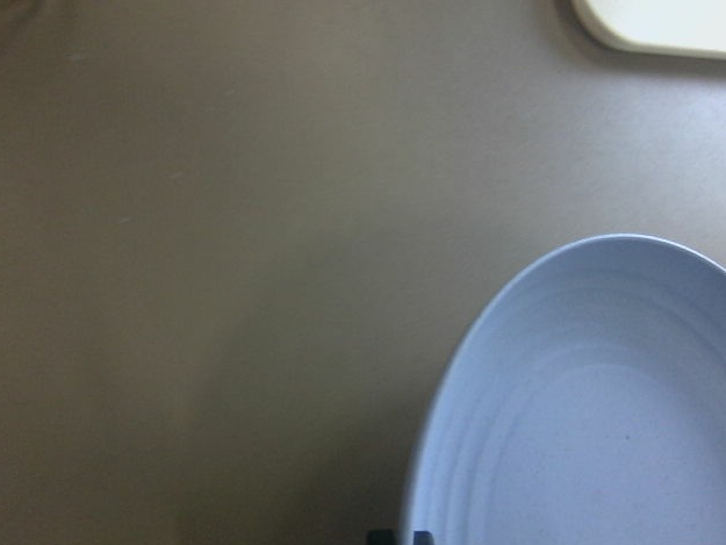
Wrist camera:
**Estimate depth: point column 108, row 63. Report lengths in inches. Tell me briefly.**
It's about 8.4 inches away.

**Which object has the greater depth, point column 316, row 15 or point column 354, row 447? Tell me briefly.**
Point column 316, row 15 is more distant.

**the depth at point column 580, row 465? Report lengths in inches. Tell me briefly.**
Depth: 8.1 inches.

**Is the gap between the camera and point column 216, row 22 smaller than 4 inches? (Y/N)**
N

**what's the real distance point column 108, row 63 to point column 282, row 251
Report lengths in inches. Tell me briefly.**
Around 4.0 inches, point to point.

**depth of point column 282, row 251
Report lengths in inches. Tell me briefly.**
8.7 inches or so.

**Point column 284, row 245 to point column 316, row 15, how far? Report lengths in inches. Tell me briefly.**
It comes to 4.5 inches.

